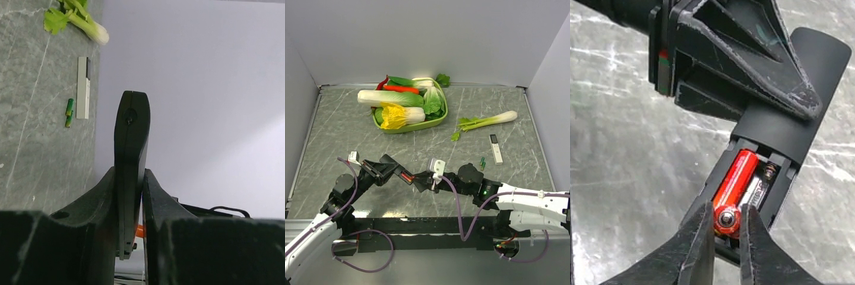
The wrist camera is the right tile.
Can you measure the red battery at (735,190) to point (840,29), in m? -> About 0.447 m
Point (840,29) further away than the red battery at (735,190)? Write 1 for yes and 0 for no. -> 1
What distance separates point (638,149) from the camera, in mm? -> About 404 mm
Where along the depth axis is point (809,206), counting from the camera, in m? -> About 0.381 m
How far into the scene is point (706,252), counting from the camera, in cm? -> About 11.7 cm
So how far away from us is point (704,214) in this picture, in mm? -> About 132 mm
